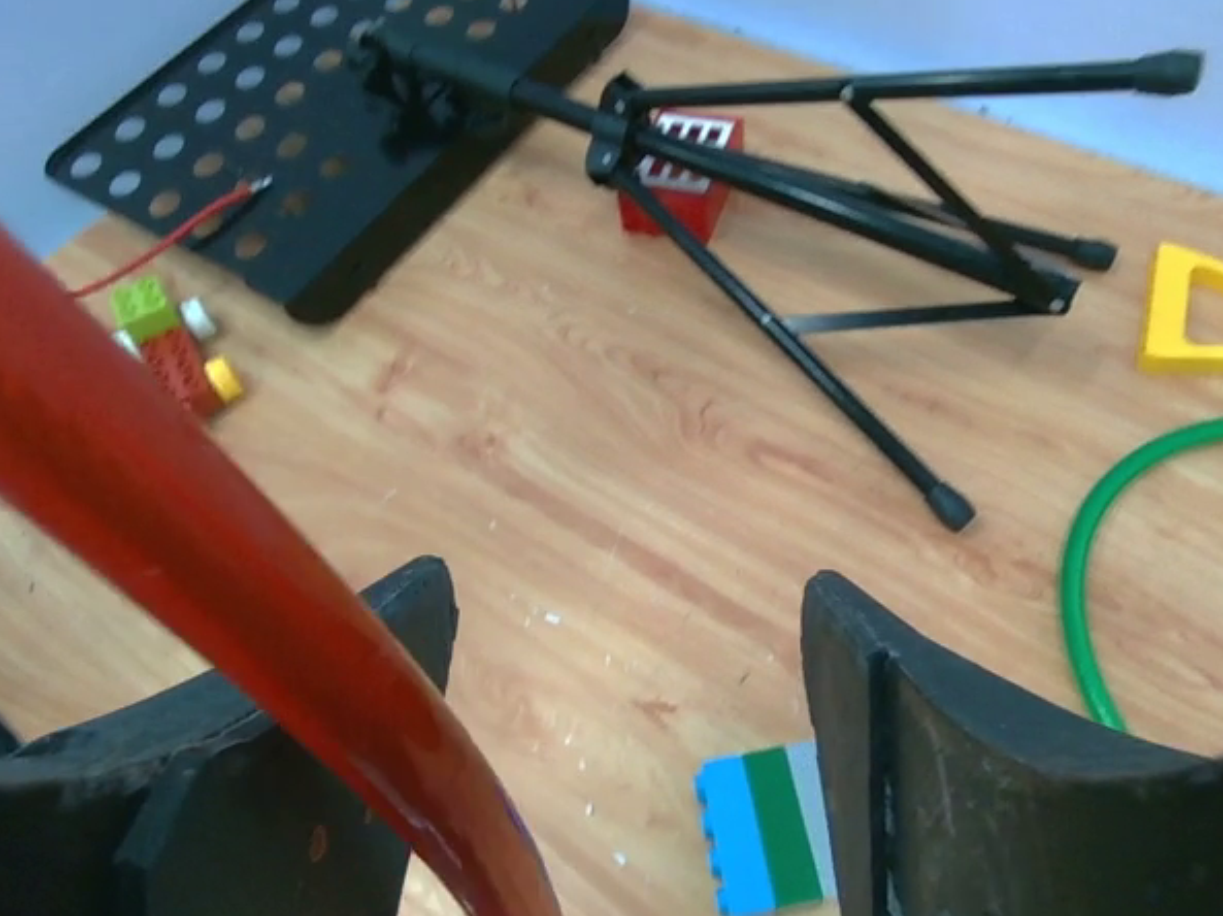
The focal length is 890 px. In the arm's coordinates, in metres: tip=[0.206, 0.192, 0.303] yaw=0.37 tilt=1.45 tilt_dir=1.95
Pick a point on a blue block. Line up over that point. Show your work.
Blue block: pixel (724, 793)
Where the gripper would land: (705, 866)
Error right in the picture: about 0.010 m
Error up in the picture: about 0.027 m
Picture right, in the arm's axes = (cos(yaw), sin(yaw)) = (cos(0.37), sin(0.37)) = (0.932, 0.362)
Picture up, in the arm's axes = (-sin(yaw), cos(yaw)) = (-0.362, 0.932)
Move = error right * picture right + error up * picture up = 0.010 * (0.932, 0.362) + 0.027 * (-0.362, 0.932) = (0.000, 0.029) m
New position = tip + move = (0.206, 0.192) + (0.000, 0.029) = (0.206, 0.221) m
Length of the move = sqrt(0.000^2 + 0.029^2) = 0.029 m
Already lined up (within 0.02 m)? 0.029 >= 0.02, so no
